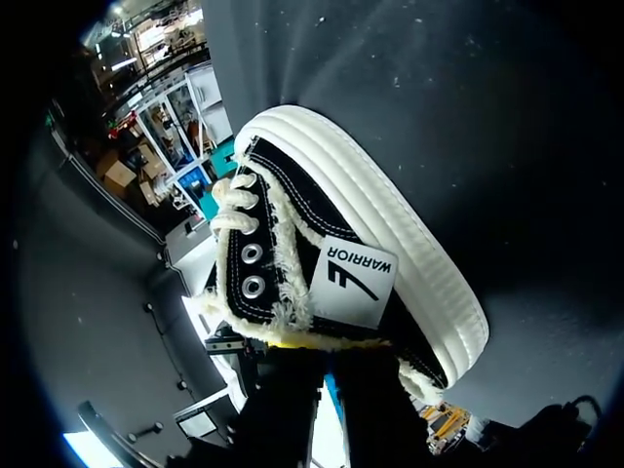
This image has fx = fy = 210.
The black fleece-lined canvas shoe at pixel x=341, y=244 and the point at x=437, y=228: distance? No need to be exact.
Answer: I'd say 5 centimeters.
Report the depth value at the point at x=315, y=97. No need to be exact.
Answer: 10 centimeters, roughly.
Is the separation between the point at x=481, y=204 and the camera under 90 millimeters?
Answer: Yes.
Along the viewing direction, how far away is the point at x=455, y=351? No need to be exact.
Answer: Around 7 centimeters.
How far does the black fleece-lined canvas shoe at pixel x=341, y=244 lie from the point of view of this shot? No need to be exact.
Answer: Somewhere near 9 centimeters.
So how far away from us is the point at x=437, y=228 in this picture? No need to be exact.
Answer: The point at x=437, y=228 sits about 9 centimeters away.
